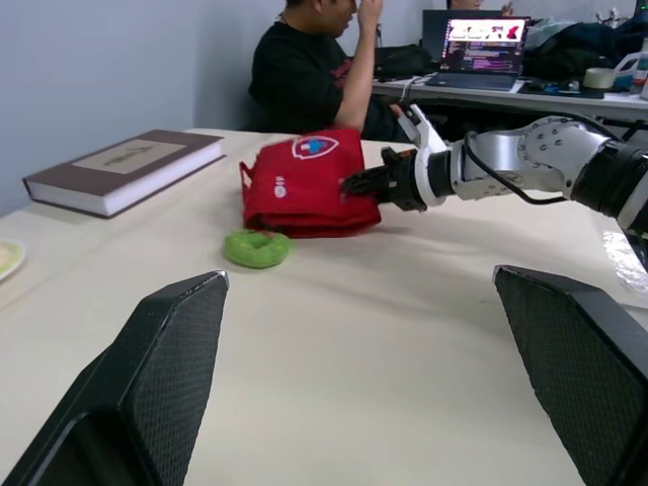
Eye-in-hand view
A string stretched from the surface at (185, 428) to the person at (315, 66) would measure 111.4 centimetres.
The person at (315, 66) is at a depth of 106.2 centimetres.
In the depth comparison of the surface at (518, 338) and the surface at (176, 426), the closer one is the surface at (176, 426).
The range from the camera to the surface at (595, 273) is 39.1 centimetres.
The distance from the surface at (176, 426) to the surface at (518, 338) is 7.7 centimetres.
Between the surface at (491, 167) and the surface at (185, 428), the one more in the foreground is the surface at (185, 428).
The image puts the surface at (52, 301) at a depth of 38.4 centimetres.
